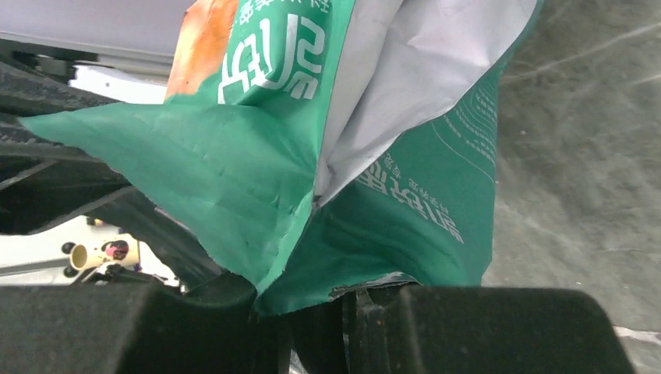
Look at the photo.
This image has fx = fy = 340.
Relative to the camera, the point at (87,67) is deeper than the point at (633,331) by 12.6 centimeters.
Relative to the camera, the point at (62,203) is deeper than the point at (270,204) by 3.4 centimeters.
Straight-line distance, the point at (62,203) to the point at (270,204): 8.3 centimeters.
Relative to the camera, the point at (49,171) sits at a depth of 9.9 centimeters.
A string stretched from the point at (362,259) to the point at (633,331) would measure 22.6 centimeters.
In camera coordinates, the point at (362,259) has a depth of 9.3 centimeters.
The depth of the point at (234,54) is 9.1 centimeters.
